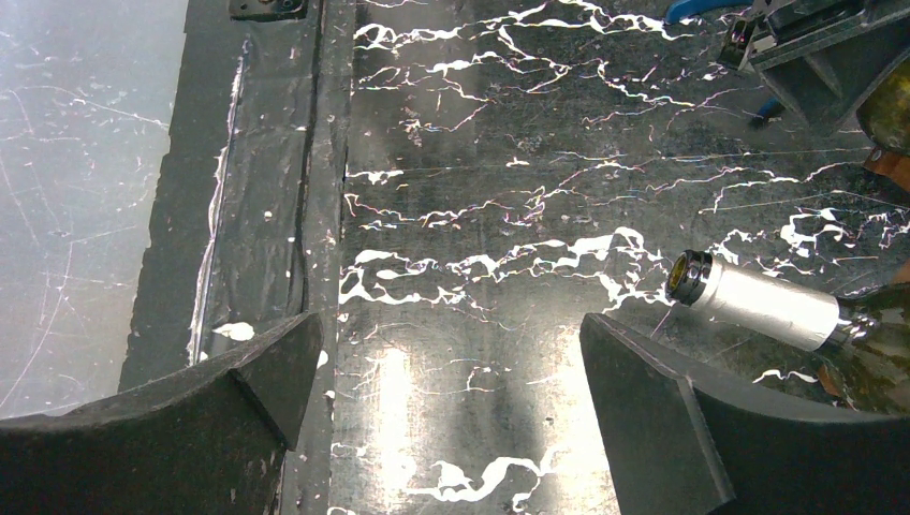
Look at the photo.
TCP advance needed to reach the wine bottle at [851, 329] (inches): 1.1
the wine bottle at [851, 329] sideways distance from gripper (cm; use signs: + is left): -18.2
